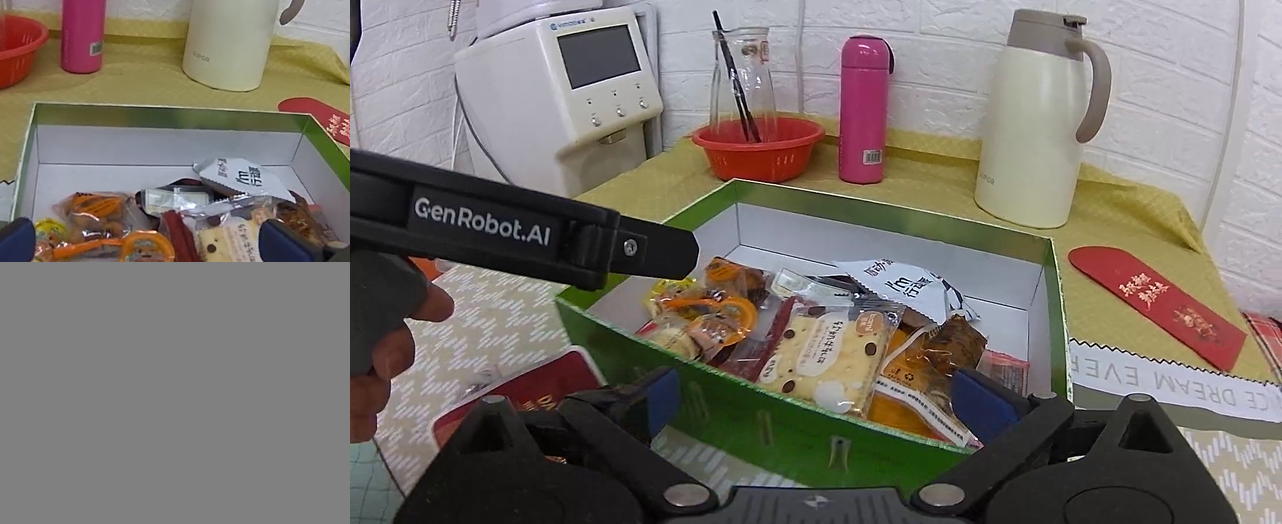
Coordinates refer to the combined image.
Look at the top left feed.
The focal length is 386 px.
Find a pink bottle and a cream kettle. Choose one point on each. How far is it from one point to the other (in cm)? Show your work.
Pink bottle: at (85, 4), depth ≈ 50.6 cm
Cream kettle: at (240, 9), depth ≈ 51.4 cm
Offset in the image plane ≈ 21.6 cm
Depth offset = 51.4 − 50.6 = 0.8 cm
Distance = √(offset in the image plane² + depth offset²) = √(21.6² + 0.8²) = 21.6 cm
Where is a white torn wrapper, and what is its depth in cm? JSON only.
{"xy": [237, 177], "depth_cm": 30.7}
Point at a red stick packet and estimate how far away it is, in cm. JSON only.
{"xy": [186, 256], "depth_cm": 25.3}
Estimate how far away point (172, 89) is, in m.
0.557
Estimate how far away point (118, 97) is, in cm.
51.0
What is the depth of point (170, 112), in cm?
35.2
